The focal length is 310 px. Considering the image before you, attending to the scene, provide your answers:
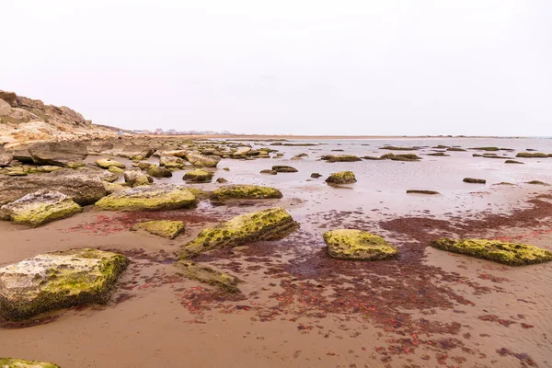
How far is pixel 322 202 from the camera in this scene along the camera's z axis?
46.9ft

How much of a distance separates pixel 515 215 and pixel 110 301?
14292 mm

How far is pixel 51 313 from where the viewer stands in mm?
4969

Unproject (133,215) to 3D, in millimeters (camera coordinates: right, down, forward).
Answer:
(-5112, 1141, 11016)

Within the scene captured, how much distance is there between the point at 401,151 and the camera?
2421 inches

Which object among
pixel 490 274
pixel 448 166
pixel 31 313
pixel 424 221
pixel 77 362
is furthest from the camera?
pixel 448 166

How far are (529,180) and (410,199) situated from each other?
1330cm

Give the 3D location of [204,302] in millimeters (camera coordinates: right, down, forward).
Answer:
(-1276, 2115, 5480)

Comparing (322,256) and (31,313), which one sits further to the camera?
(322,256)

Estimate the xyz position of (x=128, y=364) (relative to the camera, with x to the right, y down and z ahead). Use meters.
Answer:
(-1.91, 2.33, 3.96)

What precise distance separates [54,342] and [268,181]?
54.6 feet

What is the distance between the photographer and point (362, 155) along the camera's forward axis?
2018 inches

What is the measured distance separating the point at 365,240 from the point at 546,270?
3.97 meters

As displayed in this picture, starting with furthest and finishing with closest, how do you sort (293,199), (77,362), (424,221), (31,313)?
(293,199) > (424,221) > (31,313) > (77,362)

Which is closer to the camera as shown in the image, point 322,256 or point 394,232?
point 322,256

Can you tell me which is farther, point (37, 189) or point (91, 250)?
point (37, 189)

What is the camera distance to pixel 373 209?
43.4ft

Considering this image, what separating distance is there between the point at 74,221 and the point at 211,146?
4932 centimetres

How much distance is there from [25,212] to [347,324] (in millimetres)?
10127

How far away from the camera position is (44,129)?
34375mm

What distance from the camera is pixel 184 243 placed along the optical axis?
8461 mm

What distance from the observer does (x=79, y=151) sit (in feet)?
71.9

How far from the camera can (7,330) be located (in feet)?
14.8
